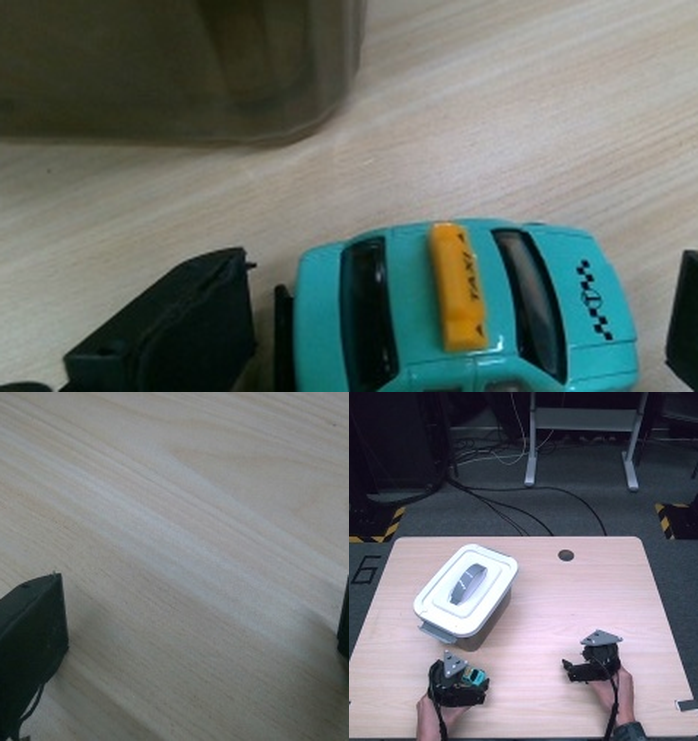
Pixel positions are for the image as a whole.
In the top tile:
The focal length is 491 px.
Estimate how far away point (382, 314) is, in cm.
7.9
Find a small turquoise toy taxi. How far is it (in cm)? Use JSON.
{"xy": [462, 327], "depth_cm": 7.2}
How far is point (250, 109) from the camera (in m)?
0.133
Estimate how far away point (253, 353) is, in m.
0.097
